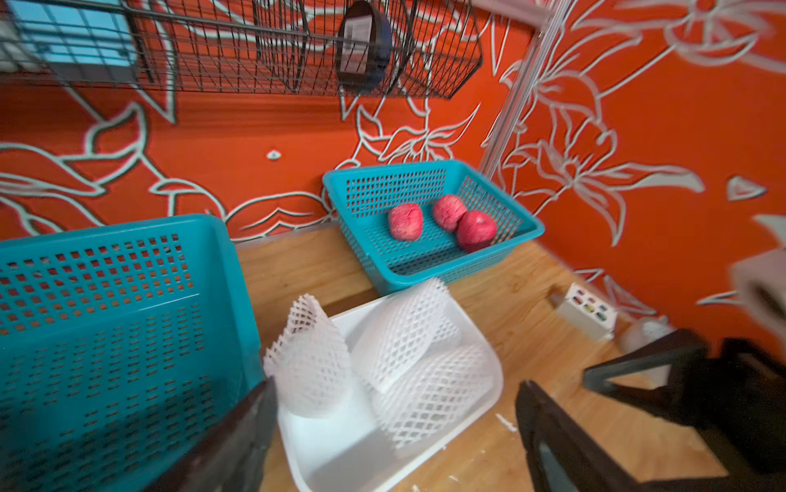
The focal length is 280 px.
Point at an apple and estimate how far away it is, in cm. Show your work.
Pixel: (405, 217)
Endpoints: (388, 222), (423, 222)
Apparent span = 423 - 388 = 35 px
Actual span ≈ 6.5 cm
Depth = focal length · actual span / apparent span = 280 · 6.5 / 35 = 52.0 cm
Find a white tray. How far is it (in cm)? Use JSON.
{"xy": [342, 456], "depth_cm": 28.4}
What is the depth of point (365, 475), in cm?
27.7
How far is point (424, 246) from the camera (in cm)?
56.1
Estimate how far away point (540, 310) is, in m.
0.51
